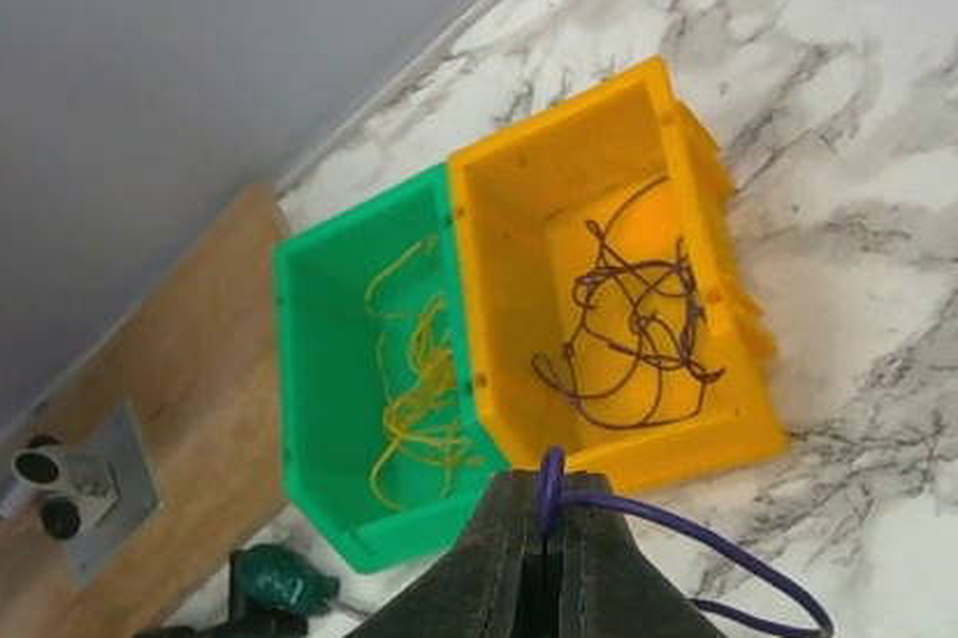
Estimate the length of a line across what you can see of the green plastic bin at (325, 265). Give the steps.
True size ≈ 18.3 cm
Edges: (343, 215), (413, 558)
Size in pixels = √((413 − 343)² + (558 − 215)²) = 350 px
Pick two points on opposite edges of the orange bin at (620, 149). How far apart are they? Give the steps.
True size ≈ 18.1 cm
Edges: (552, 108), (655, 484)
Size in pixels = √((655 − 552)² + (484 − 108)²) = 390 px
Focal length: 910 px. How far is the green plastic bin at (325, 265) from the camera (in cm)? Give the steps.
Distance = focal length × true size / size in pixels = 910 × 18.3 / 350 = 47.6 cm
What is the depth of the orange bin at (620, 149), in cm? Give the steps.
Distance = focal length × true size / size in pixels = 910 × 18.1 / 390 = 42.2 cm
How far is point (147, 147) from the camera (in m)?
0.592
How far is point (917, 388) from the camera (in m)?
0.394
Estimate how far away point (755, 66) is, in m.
0.475
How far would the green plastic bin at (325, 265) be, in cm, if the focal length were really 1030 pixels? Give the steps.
Distance = focal length × true size / size in pixels = 1030 × 18.3 / 350 = 53.9 cm
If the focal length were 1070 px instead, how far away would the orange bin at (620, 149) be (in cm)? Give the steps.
Distance = focal length × true size / size in pixels = 1070 × 18.1 / 390 = 49.7 cm
